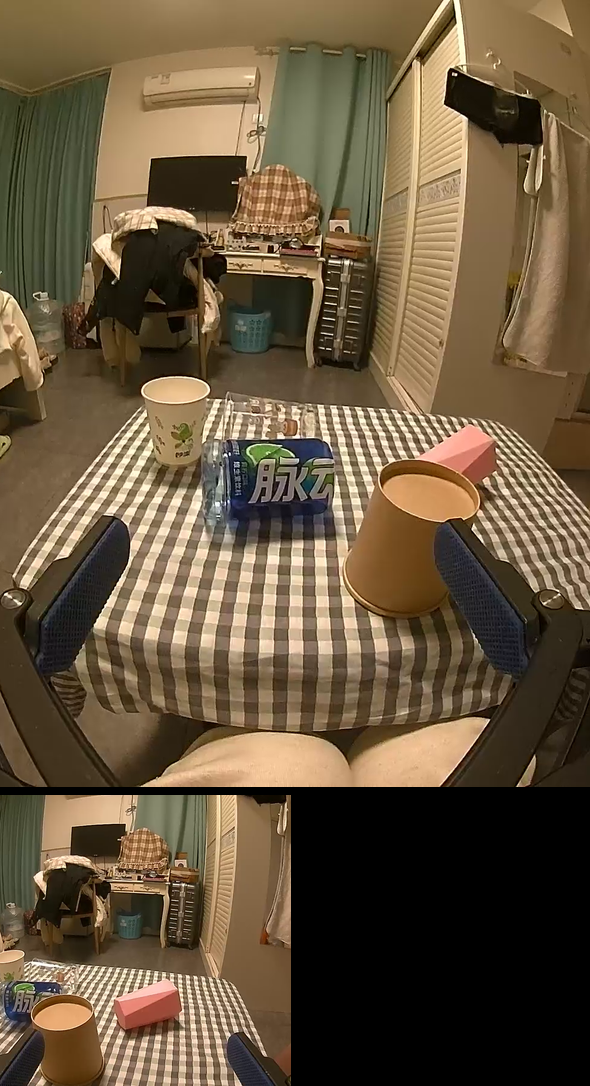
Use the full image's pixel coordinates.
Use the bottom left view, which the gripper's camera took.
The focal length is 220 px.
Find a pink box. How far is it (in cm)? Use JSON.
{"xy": [148, 1003], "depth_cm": 33.0}
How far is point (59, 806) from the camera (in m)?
2.338
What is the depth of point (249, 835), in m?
0.892
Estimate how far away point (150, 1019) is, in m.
0.336
